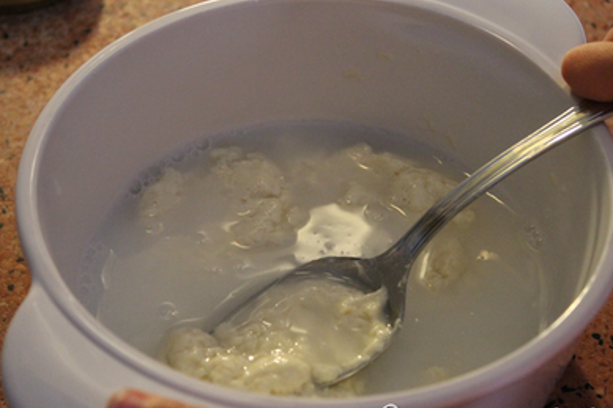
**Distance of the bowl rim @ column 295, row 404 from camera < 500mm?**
Yes.

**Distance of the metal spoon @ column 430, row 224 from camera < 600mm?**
Yes.

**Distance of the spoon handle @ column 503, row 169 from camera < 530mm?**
Yes.

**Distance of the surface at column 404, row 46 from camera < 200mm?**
No.

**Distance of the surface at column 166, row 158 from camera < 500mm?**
Yes.

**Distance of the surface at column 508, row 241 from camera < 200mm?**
No.

